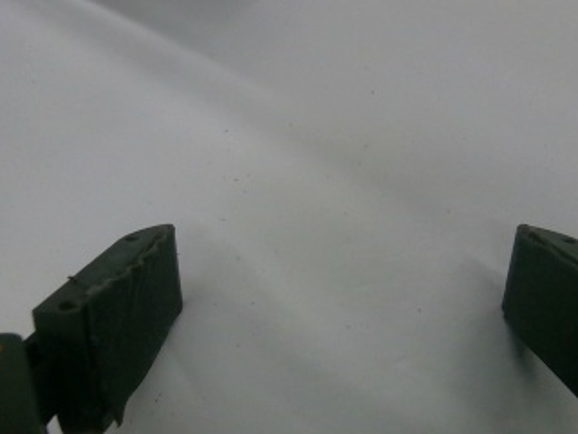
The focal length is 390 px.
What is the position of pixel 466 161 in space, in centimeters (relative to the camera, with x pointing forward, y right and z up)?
(12.3, 5.7, 1.8)

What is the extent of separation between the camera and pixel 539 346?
7.6cm

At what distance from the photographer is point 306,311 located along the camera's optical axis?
0.337 ft

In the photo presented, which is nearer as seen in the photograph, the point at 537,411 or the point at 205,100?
the point at 537,411

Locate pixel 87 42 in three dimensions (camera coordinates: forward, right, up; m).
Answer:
(0.154, -0.077, 0.067)

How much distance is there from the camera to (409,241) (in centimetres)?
11.1

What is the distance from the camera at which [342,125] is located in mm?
131

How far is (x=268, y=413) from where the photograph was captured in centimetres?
9.2

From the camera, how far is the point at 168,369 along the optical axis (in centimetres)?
9.8

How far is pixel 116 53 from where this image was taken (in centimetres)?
15.0

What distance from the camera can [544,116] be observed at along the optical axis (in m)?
0.130

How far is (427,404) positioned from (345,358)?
21 millimetres

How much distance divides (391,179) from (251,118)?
0.051 meters

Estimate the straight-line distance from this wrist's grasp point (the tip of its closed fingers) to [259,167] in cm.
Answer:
3.4

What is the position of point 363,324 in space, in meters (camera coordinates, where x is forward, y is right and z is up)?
(0.101, 0.019, -0.028)

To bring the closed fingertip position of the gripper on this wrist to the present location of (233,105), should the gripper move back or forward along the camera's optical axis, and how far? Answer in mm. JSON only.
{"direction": "forward", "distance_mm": 24}

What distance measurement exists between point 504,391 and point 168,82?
140 millimetres

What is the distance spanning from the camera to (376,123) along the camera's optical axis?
0.430 feet

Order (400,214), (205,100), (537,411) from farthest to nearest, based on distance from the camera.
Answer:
(205,100)
(400,214)
(537,411)

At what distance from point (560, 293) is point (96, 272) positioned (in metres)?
0.081

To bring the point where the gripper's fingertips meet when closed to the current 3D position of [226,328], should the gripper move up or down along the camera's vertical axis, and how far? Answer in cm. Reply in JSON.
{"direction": "down", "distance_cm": 2.2}

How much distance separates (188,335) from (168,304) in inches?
0.72

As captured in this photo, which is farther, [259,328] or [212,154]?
[212,154]

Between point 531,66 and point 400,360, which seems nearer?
point 400,360

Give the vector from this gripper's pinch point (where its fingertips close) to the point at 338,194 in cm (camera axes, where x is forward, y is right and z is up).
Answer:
(0.7, 0.2, 1.3)

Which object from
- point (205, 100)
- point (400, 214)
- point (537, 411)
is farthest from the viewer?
point (205, 100)
